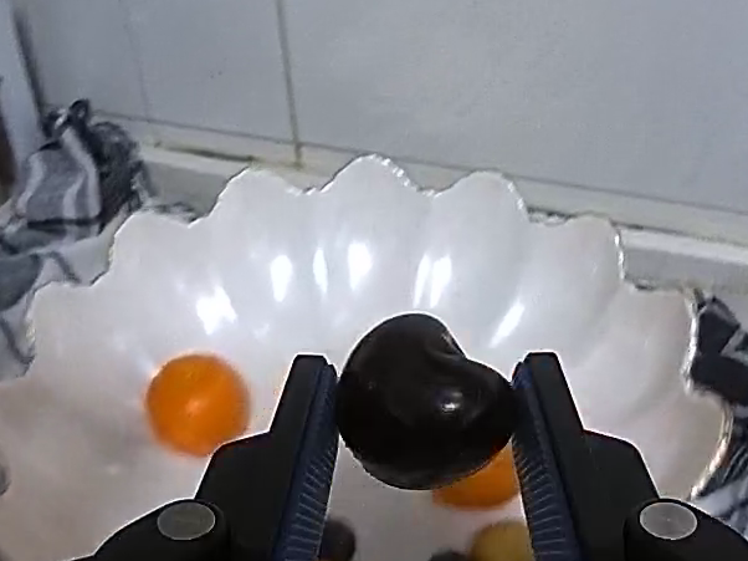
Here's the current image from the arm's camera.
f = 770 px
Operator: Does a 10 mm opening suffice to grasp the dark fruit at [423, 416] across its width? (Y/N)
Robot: N
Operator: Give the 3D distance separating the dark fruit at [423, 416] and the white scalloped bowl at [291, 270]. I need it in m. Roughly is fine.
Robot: about 0.27 m
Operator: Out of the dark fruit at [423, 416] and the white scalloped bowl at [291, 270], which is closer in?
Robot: the dark fruit
